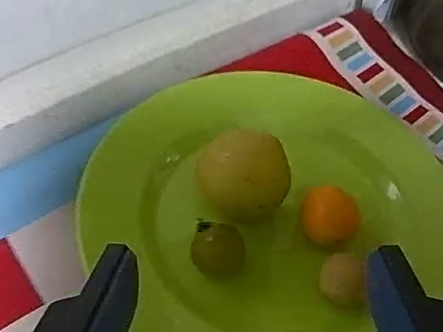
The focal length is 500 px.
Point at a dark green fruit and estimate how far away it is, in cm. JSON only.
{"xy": [218, 248], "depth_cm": 23.8}
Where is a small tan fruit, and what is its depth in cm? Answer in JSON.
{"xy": [341, 277], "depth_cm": 23.5}
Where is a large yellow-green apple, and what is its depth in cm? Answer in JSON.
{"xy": [243, 175], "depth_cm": 25.1}
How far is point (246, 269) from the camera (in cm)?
25.3
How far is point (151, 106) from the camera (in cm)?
30.7
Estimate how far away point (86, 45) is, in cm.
28.4
